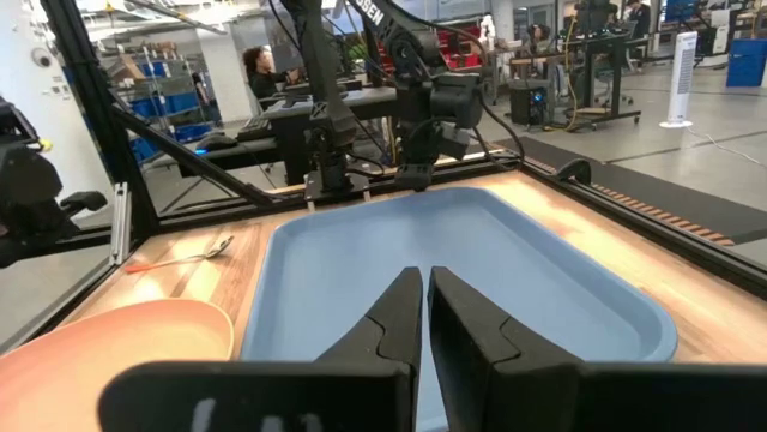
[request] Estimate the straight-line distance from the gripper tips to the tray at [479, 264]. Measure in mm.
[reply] The fingertips are 343 mm from the tray at [479, 264].
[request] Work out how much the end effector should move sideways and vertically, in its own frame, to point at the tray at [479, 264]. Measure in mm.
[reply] To line the gripper up with the tray at [479, 264] in its own frame, it should move 91 mm right and 143 mm down.
